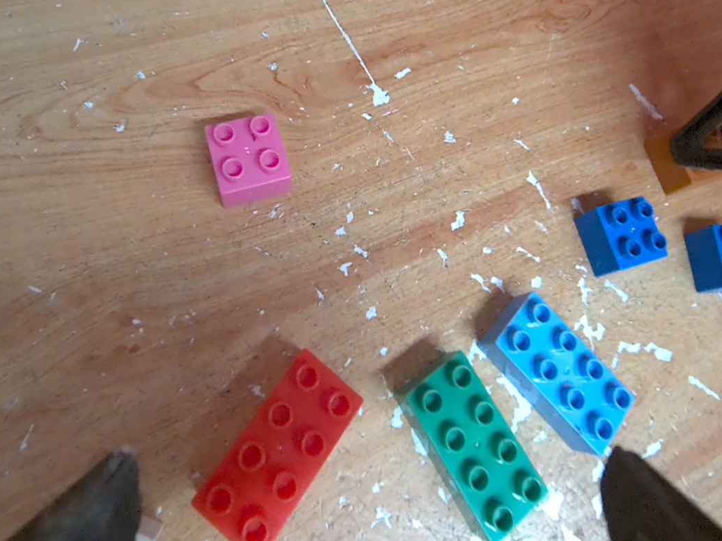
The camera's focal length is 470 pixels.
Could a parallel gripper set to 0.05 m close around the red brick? Yes
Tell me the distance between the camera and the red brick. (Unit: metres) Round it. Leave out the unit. 0.18
